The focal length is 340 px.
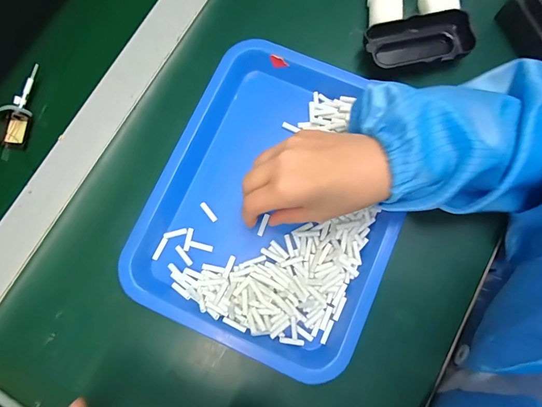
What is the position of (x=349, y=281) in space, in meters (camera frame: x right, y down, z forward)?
(0.075, 0.074, 0.318)

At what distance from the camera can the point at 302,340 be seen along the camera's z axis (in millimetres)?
311

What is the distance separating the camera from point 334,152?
247 millimetres

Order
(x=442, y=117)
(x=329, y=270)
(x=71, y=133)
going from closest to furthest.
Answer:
(x=442, y=117)
(x=329, y=270)
(x=71, y=133)

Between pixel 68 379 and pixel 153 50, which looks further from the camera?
pixel 153 50

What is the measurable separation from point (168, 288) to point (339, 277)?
16.3cm

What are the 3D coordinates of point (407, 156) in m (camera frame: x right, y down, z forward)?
(0.094, -0.032, 0.230)

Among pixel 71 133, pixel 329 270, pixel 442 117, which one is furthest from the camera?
pixel 71 133

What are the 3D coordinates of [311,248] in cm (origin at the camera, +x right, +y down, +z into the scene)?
(3.9, 4.4, 32.3)

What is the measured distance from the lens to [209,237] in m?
0.331

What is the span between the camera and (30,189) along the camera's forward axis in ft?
1.145

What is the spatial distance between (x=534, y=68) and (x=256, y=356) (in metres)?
0.340

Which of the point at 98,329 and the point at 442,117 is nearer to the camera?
the point at 442,117

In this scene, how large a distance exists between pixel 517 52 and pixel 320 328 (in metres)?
0.368

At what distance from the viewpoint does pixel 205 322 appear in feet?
0.974

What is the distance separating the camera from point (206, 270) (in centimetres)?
32.3

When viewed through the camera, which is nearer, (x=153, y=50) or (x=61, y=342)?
(x=61, y=342)

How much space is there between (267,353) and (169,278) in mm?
116

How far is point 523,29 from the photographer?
0.353 meters

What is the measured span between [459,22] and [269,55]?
204 mm

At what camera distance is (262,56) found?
13.62 inches

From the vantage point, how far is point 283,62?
0.345 metres

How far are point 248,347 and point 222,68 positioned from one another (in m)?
0.277
